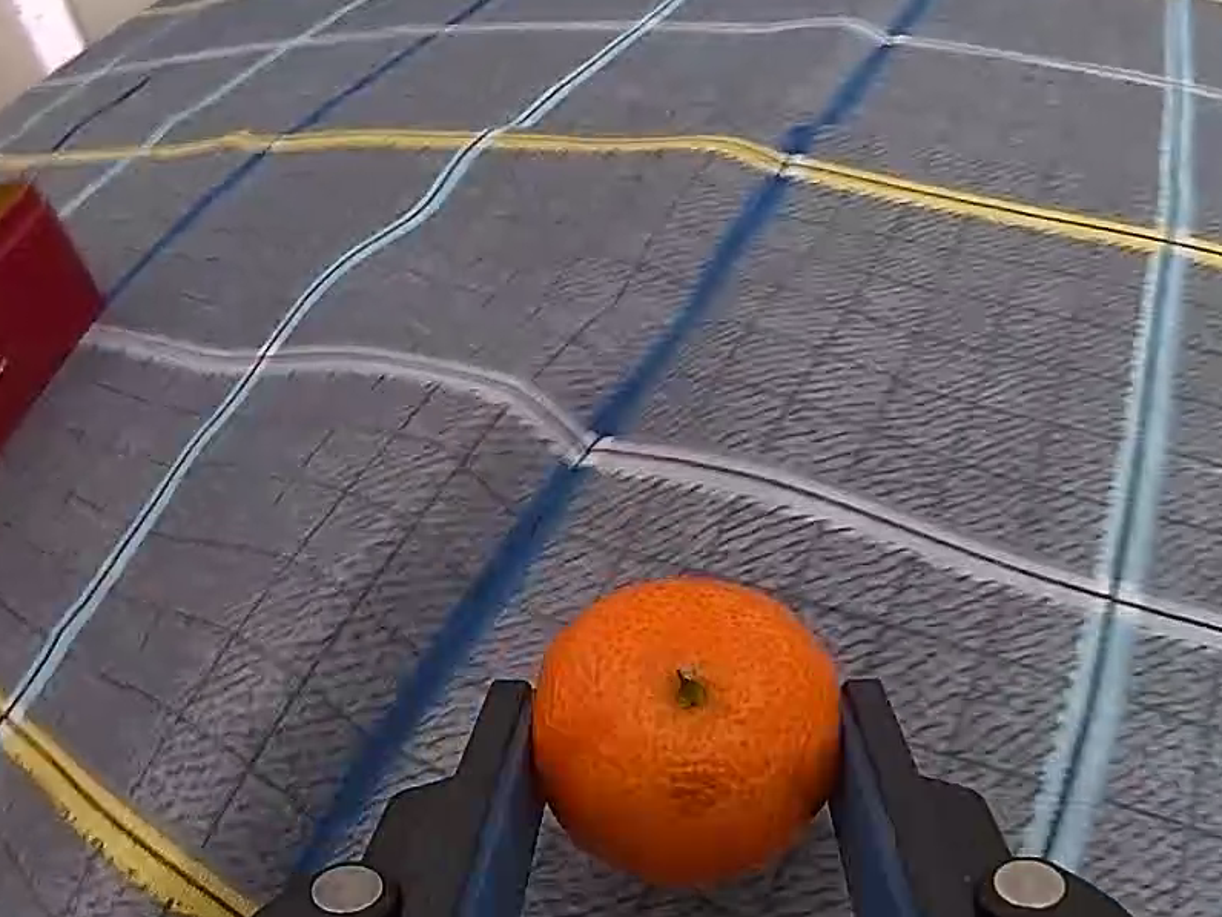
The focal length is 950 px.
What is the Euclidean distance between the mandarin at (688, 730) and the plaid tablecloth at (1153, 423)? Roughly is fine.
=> 5 inches
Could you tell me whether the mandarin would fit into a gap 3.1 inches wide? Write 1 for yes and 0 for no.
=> 1
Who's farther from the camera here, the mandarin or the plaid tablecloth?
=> the plaid tablecloth
